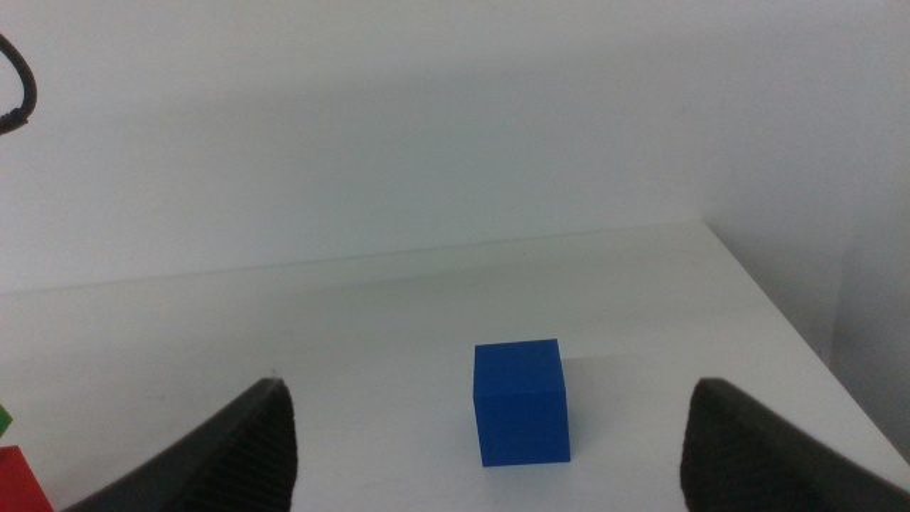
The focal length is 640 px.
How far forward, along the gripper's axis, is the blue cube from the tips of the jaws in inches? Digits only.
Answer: 7.6
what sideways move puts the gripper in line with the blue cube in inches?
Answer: right by 1.0
